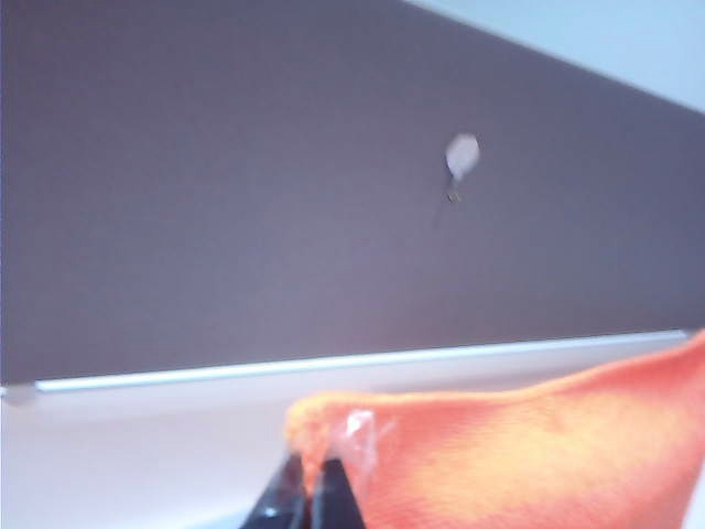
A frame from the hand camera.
- hey which is further back, the spot at pixel <481, 380> or the spot at pixel <285, 492>
- the spot at pixel <481, 380>
- Measured from the camera, is the spot at pixel <567, 348> farther than the spot at pixel <104, 388>? (Y/N)
- Y
- Distance, the spot at pixel <40, 118> to the spot at pixel <344, 162>? Round it. Spell it out.
- nineteen centimetres
- For this image, determine the depth of the spot at pixel <344, 162>. Round it. Spell it out.
- thirty-eight centimetres
- What is the distance between the camera and the spot at pixel <40, 118>? Round it. Spell it out.
- twenty-eight centimetres
